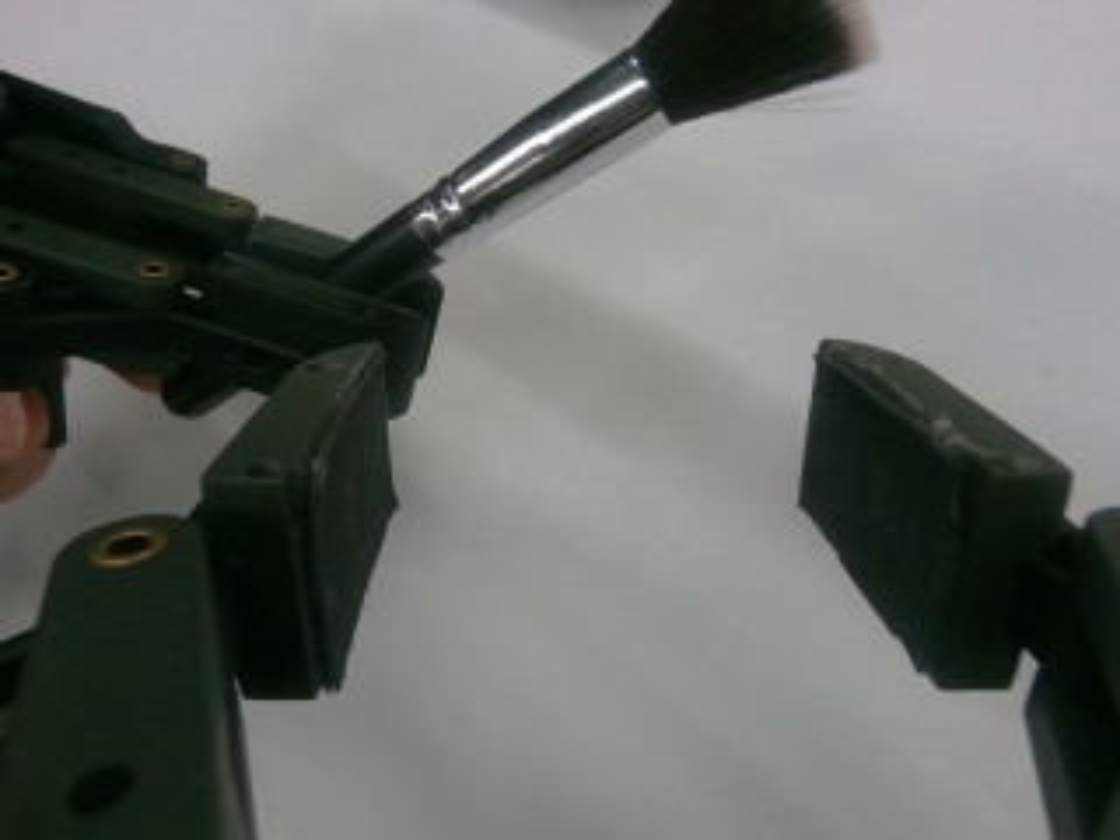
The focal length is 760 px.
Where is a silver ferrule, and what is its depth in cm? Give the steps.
Pixel: (600, 120)
Endpoints: (416, 232), (649, 89)
Apparent span = √((649 - 416)² + (232 - 89)²) = 273 px
Physical span ≈ 4.6 cm
Depth = focal length × physical span / apparent span = 760 × 4.6 / 273 = 12.8 cm
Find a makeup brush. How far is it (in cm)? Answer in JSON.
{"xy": [722, 54], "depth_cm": 11.3}
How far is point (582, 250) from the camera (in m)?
0.232
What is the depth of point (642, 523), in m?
0.193
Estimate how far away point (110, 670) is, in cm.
5.7
